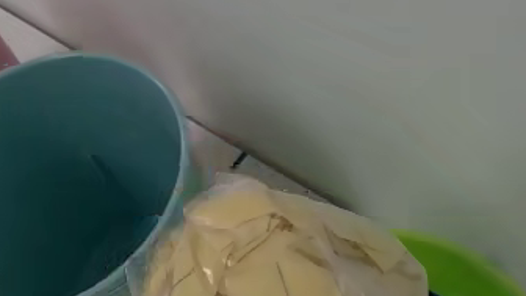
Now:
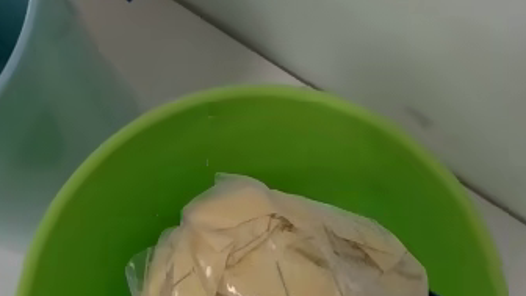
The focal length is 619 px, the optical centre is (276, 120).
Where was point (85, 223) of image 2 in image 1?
out of view
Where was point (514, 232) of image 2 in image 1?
out of view
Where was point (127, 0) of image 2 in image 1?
[232, 170]
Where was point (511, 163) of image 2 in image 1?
out of view
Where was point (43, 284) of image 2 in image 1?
out of view
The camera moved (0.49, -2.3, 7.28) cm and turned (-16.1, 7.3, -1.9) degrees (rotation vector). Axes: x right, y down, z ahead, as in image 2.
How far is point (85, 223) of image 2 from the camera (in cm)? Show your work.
In image 1: out of view, so can't triangulate
Depth by eye ≈ 23.7 cm
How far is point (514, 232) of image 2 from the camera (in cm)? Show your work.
In image 1: out of view, so can't triangulate
Depth by eye ≈ 43.6 cm
